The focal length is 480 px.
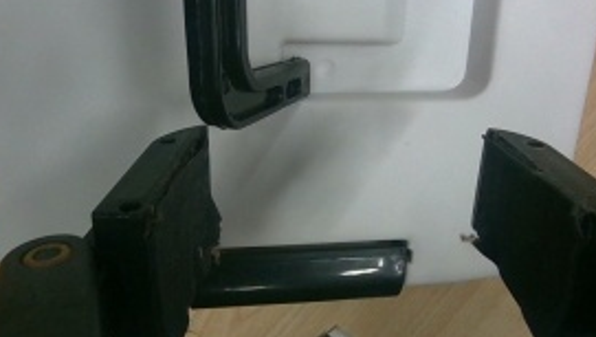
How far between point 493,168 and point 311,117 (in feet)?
0.17

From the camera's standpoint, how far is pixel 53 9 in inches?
4.54

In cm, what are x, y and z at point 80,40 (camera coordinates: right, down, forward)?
(-5.5, -3.2, 11.8)

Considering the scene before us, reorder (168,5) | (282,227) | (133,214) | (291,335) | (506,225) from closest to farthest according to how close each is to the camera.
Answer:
(133,214) < (506,225) < (168,5) < (282,227) < (291,335)

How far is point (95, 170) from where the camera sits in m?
0.13

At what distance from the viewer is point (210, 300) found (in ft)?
0.47

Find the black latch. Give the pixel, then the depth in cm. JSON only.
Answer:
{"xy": [308, 274], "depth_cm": 14.4}

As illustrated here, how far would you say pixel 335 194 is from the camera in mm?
140

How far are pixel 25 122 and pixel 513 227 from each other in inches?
4.65

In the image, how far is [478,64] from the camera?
13.3cm

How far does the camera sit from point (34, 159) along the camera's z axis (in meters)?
0.13

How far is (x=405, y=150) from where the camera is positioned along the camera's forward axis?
13.8 cm

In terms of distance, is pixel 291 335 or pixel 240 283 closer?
pixel 240 283

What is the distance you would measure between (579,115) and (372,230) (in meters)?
0.07

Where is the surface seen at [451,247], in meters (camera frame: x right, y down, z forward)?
(0.048, 0.025, 0.149)

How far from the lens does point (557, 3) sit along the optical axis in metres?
0.13

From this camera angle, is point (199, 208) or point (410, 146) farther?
point (410, 146)

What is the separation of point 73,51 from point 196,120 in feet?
0.11
